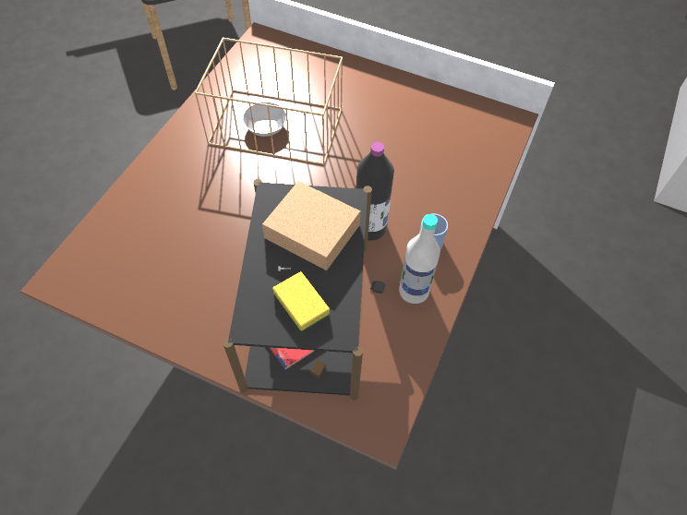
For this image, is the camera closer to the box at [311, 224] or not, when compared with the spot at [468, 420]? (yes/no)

Yes.

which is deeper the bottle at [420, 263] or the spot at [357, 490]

The spot at [357, 490].

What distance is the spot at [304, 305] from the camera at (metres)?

1.18 meters.

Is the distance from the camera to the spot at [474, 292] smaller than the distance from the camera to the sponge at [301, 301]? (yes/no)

No.

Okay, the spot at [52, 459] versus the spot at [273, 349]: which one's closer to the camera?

The spot at [273, 349].

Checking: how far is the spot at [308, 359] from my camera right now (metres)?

1.41 meters.

